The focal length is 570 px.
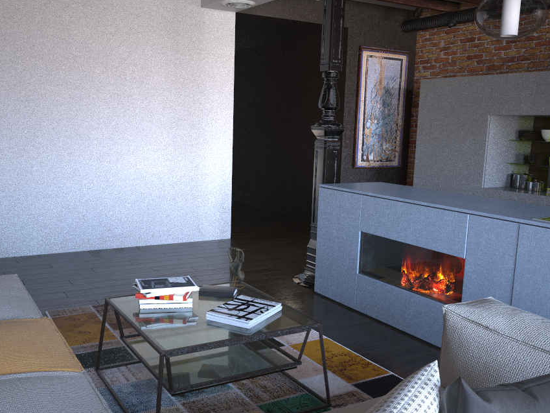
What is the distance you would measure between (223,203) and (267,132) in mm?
2490

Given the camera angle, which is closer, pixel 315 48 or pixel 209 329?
pixel 209 329

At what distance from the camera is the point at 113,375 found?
283 centimetres

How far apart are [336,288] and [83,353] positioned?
186cm

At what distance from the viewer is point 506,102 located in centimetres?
557

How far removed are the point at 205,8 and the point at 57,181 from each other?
2280 millimetres

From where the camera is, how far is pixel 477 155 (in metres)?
5.87

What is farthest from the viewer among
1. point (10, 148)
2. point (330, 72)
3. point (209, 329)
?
point (10, 148)

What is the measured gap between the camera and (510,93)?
5.54 metres

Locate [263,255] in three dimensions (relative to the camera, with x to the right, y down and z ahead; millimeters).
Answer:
(-108, 482, 5607)

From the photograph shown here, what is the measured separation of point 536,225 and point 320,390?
1.31 metres

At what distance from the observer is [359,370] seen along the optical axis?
9.88 feet

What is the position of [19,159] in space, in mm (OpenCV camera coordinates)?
(-2305, -421, 5123)

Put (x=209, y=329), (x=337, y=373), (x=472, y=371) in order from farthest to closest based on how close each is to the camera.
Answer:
(x=337, y=373)
(x=209, y=329)
(x=472, y=371)

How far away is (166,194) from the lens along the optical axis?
5.92m

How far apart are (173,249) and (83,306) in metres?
1.91

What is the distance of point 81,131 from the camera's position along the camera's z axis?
212 inches

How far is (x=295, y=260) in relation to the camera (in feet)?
17.9

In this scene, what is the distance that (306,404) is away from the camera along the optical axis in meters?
2.62

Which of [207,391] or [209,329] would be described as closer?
[209,329]

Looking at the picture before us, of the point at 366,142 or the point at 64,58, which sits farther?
the point at 366,142

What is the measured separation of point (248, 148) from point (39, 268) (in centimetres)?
470

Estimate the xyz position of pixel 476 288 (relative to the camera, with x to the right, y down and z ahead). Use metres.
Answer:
(1.09, 0.45, 3.13)
